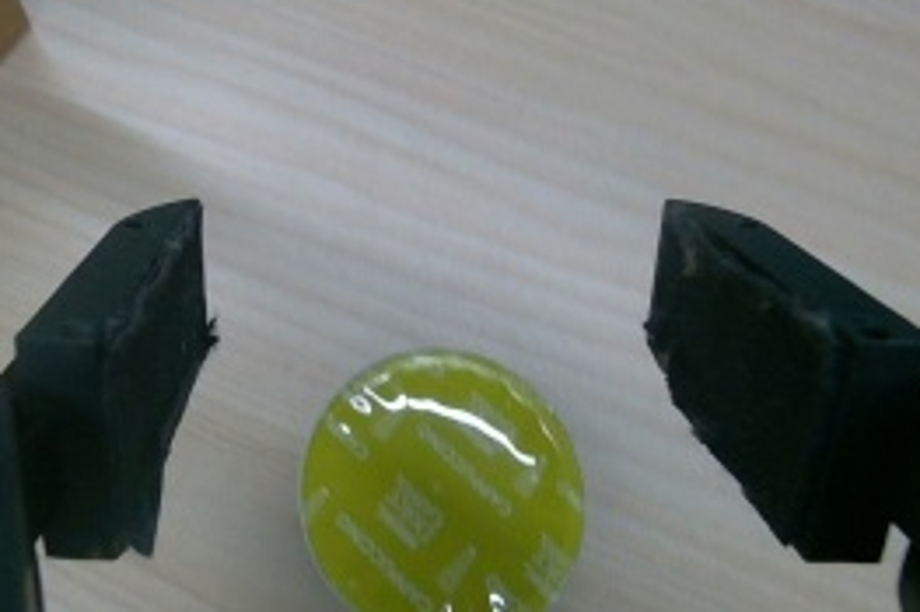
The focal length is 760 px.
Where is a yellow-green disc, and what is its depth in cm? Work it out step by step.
Position in the image: (442, 512)
Endpoints: (302, 486), (582, 486)
Size in pixels = 582 − 302 = 280 px
Real size ≈ 5.2 cm
Distance = focal length × real size / size in pixels = 760 × 5.2 / 280 = 14.1 cm
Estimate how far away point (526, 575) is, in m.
0.133
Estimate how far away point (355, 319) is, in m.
0.192
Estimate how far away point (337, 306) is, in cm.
19.3
